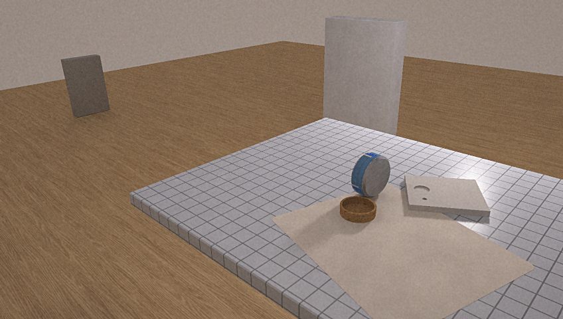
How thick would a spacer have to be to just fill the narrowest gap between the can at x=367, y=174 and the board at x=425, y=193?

3.9 centimeters

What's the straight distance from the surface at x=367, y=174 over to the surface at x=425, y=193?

12.9 centimeters

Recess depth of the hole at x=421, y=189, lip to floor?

0.3 centimeters

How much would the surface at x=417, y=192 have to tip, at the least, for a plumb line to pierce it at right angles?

7°

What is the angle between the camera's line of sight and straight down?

66°

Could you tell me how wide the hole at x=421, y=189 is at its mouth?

3.0 centimeters

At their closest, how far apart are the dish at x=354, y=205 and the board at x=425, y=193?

6.3 centimeters

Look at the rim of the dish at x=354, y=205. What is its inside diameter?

5.8 centimeters

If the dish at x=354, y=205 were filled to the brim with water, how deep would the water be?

1.4 centimeters

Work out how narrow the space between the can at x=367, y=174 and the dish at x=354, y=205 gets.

1.0 centimeters

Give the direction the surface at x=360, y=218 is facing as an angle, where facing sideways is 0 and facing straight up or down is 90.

1°

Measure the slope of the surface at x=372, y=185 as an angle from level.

90°

